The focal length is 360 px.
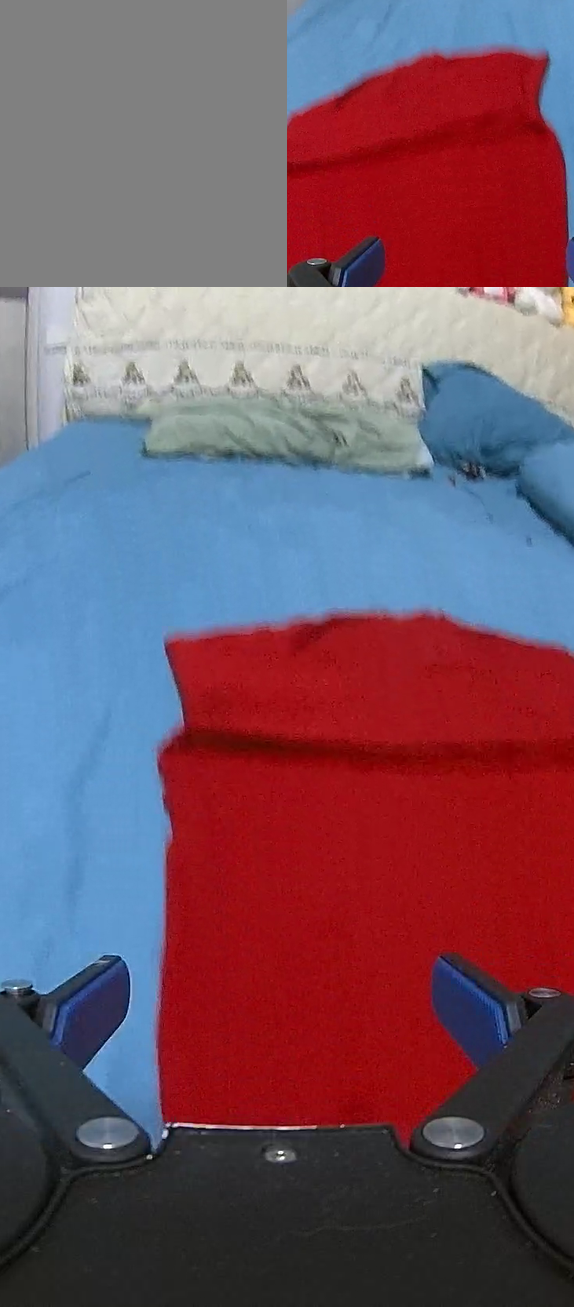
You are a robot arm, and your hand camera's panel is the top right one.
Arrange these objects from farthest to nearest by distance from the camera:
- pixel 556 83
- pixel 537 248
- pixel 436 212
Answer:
pixel 556 83
pixel 436 212
pixel 537 248

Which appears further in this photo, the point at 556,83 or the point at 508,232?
the point at 556,83

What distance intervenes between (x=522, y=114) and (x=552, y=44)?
0.193m

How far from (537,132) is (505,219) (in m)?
0.131

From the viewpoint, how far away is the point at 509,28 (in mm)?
680

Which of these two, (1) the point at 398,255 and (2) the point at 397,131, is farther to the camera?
(2) the point at 397,131

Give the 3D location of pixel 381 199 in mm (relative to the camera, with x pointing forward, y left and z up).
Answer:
(442, 61, -68)

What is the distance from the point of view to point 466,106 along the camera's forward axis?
52.8 cm

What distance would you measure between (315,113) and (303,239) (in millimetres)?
314

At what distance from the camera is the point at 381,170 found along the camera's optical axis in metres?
0.486

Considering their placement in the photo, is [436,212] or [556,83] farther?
[556,83]

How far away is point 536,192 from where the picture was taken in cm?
36.9

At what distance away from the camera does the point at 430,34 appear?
78.8 centimetres

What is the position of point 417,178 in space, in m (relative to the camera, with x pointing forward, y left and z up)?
(0.449, 0.016, -0.043)

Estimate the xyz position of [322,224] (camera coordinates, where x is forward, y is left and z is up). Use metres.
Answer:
(0.445, 0.139, -0.101)

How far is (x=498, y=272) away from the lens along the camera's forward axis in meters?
0.318

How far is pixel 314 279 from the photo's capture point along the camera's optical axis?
8.6 cm

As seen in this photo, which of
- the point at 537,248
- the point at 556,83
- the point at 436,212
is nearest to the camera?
the point at 537,248

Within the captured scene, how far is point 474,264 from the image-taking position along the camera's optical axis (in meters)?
0.332

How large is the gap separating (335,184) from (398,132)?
11.9cm

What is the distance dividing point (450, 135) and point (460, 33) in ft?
1.095

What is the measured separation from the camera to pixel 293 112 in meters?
0.738

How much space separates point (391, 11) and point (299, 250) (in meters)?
0.780
